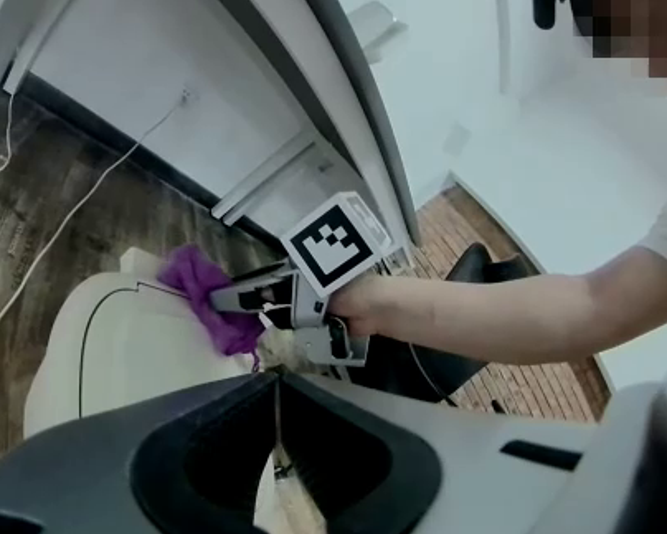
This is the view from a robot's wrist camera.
distance from point (x=118, y=369) to the bin seen at (x=118, y=352) is roughly 1.4 cm
distance from point (x=48, y=185) to the cloth seen at (x=193, y=283) is roughly 70.7 cm
distance from point (x=438, y=331) to point (x=302, y=230) is roughly 15.0 cm
distance from point (x=383, y=308) to point (x=184, y=275) is roughly 21.1 cm
Seen from the camera, the cloth seen at (x=193, y=283) lies at a depth of 24.6 cm.
